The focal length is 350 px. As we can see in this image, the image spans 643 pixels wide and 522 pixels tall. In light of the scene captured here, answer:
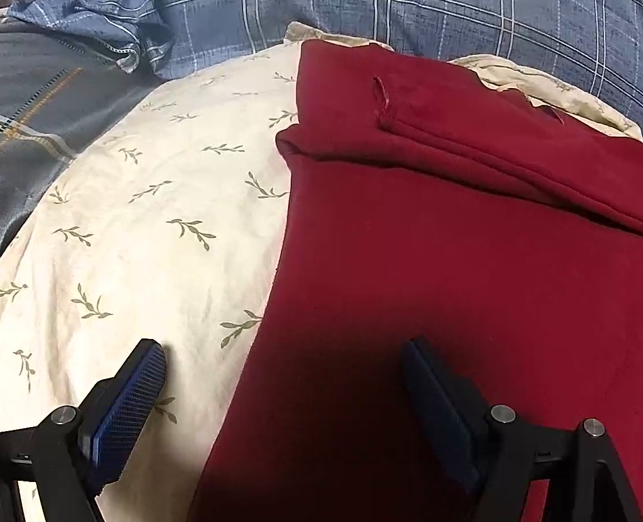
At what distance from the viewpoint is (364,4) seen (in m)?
0.339

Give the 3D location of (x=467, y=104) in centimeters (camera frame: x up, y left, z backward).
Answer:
(12.4, -12.0, -24.6)

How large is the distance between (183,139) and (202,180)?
58 millimetres

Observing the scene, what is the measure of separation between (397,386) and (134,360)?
0.307ft

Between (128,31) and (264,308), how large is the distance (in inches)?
15.91

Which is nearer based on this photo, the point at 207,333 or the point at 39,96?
the point at 207,333

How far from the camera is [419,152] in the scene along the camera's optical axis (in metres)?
0.196

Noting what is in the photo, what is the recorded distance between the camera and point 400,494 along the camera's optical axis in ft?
0.330

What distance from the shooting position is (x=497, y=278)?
159 mm

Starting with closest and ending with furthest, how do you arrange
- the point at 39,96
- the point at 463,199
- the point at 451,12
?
the point at 463,199 → the point at 39,96 → the point at 451,12

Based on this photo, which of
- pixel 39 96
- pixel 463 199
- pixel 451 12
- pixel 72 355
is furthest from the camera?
pixel 451 12

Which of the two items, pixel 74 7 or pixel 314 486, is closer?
pixel 314 486

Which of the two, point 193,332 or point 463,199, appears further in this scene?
point 463,199

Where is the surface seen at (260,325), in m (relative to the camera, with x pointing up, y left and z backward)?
(-0.026, 0.024, -0.141)

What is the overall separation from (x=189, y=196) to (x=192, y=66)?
318mm

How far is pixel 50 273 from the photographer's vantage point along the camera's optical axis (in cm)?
15.0

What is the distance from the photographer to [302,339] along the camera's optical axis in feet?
0.444

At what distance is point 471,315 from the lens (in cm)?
14.6

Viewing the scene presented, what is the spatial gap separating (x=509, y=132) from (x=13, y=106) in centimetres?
42.6

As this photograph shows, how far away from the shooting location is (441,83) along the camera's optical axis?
0.265 m

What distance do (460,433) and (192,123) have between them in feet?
0.852

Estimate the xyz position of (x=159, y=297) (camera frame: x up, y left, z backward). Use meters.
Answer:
(-0.017, 0.071, -0.144)

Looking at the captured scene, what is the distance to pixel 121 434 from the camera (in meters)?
0.075
